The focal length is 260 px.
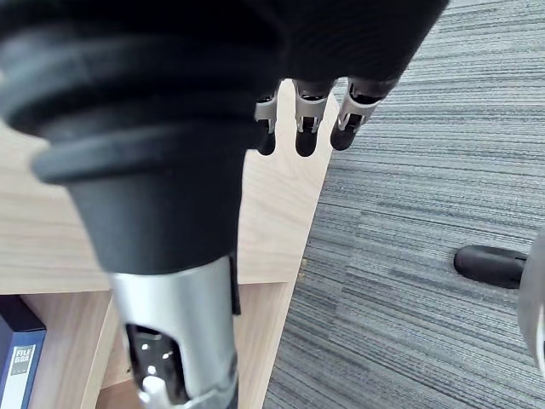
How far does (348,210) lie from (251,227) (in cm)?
29.7

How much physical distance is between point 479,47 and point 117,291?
0.782m

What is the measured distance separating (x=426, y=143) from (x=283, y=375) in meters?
0.630

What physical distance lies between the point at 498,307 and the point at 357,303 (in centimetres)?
24.5

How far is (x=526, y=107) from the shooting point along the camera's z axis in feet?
1.556

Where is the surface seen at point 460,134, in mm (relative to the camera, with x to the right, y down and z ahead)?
(402, -166, 526)

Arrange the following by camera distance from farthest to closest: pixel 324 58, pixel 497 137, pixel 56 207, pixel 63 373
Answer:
pixel 497 137 > pixel 63 373 > pixel 56 207 > pixel 324 58

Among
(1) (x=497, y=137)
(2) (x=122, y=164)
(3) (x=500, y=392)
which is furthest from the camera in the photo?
(1) (x=497, y=137)

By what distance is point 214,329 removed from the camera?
0.057 meters

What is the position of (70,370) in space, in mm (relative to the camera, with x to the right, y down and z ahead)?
(-220, 176, 285)

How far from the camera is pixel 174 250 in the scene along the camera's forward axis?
0.161ft

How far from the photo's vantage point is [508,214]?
46.3 cm

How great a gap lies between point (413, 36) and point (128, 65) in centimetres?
7.5

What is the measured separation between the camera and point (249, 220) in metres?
0.413

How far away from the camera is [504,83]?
19.72 inches

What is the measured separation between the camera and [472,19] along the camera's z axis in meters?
0.552

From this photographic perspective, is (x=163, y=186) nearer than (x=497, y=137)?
Yes

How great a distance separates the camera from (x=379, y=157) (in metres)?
0.604

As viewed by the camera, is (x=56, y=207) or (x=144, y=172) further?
(x=56, y=207)

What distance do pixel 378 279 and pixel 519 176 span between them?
321 mm

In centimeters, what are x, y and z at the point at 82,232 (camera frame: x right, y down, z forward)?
(-15.7, 1.5, 21.9)

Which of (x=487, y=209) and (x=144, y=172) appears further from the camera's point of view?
(x=487, y=209)

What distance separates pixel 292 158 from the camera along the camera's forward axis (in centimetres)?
49.6
